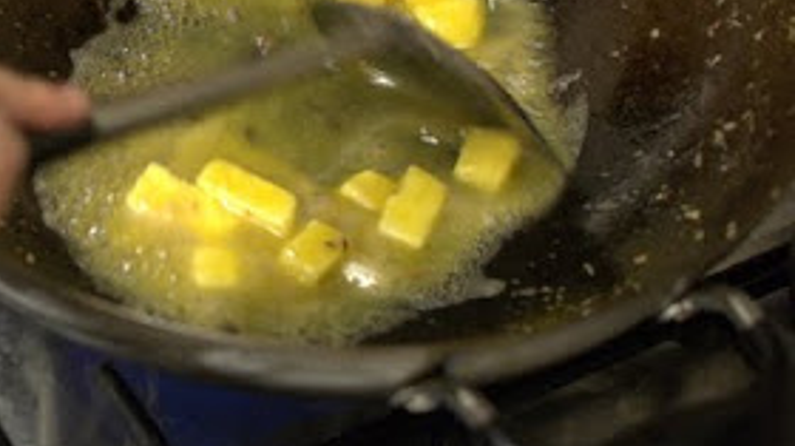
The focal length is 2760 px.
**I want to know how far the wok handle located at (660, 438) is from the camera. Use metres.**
~0.819 metres

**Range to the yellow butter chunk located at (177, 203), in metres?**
~0.930 metres

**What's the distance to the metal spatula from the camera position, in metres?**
~0.895 metres

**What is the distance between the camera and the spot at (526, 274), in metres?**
~0.924 metres

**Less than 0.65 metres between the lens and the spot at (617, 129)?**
no

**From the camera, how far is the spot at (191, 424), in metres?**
~0.914 metres

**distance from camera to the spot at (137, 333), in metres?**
~0.814 metres

